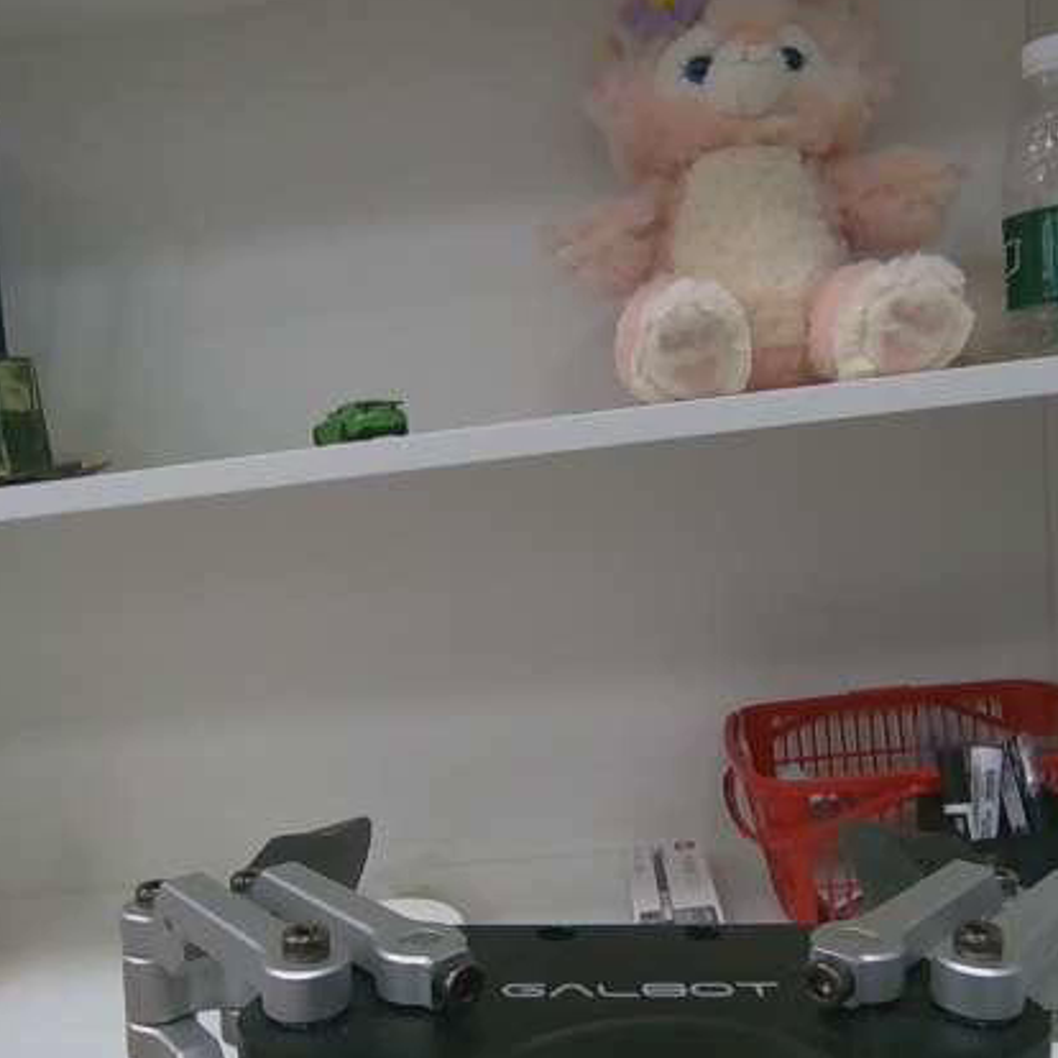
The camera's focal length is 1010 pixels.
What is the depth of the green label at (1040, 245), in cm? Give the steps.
Physical size ≈ 5.2 cm
Opposite edges: (1039, 211), (1043, 303)
Size in the image = √((1043 - 1039)² + (303 - 211)²) = 92 px
Depth = focal length × physical size / size in the image = 1010 × 5.2 / 92 = 57.1 cm
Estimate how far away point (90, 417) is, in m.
0.79
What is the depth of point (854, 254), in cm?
62.2
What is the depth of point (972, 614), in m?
0.76
